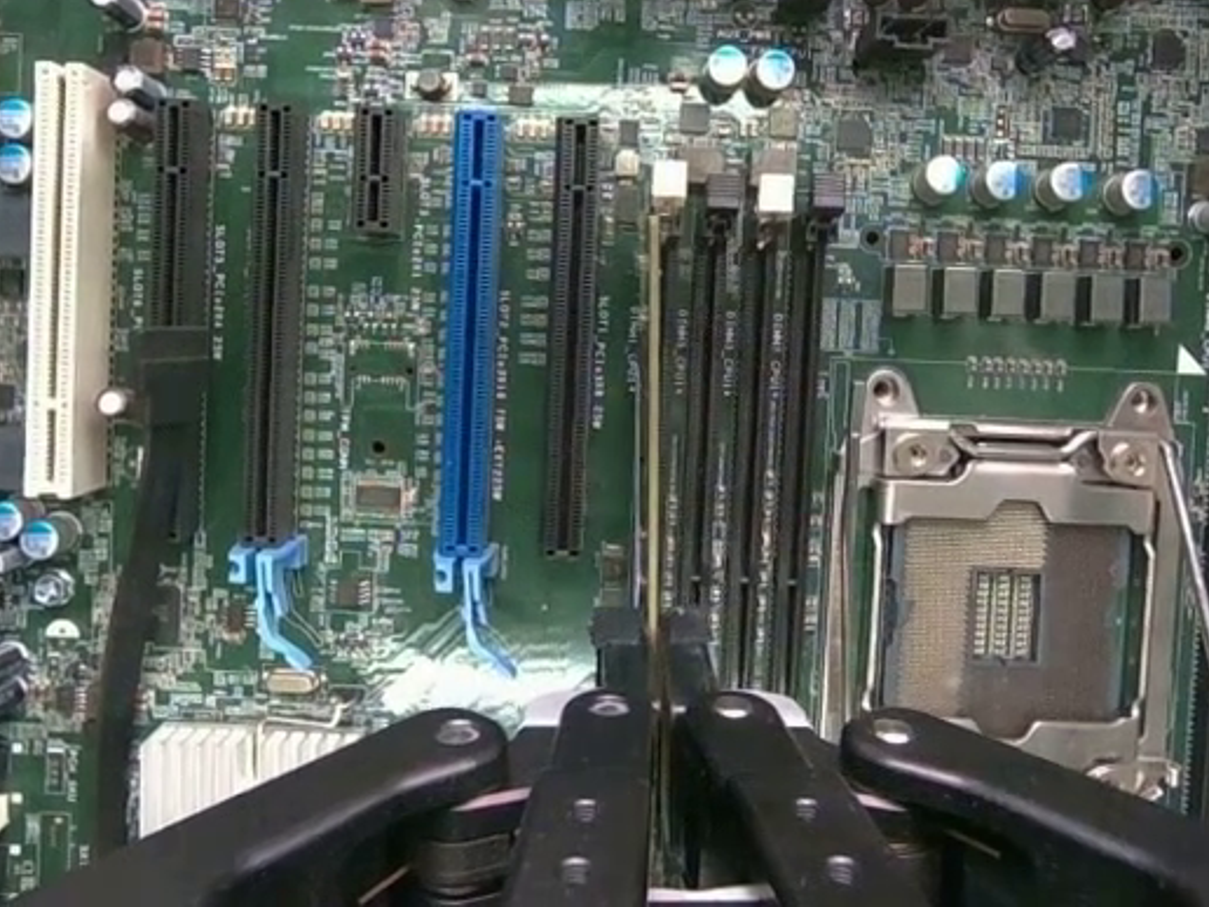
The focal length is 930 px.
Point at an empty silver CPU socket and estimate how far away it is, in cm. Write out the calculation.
Location: (1008, 591)
Edges: (873, 577), (1179, 590)
Apparent span = √((1179 − 873)² + (590 − 577)²) = 306 px
Physical span ≈ 6.8 cm
Distance = focal length × physical span ÷ apparent span = 930 × 6.8 ÷ 306 = 20.7 cm
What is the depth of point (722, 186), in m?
0.177
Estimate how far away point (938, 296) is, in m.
0.193
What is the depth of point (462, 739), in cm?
9.5
